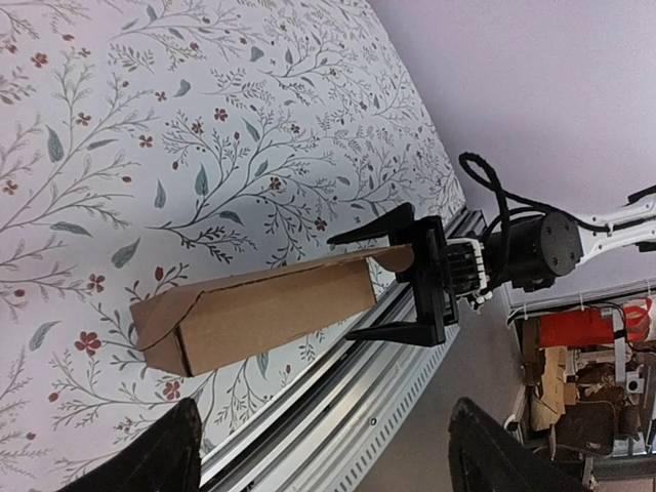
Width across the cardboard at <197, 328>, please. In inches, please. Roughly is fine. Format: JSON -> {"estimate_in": 2}
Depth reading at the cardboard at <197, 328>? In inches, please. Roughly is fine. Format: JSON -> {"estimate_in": 7}
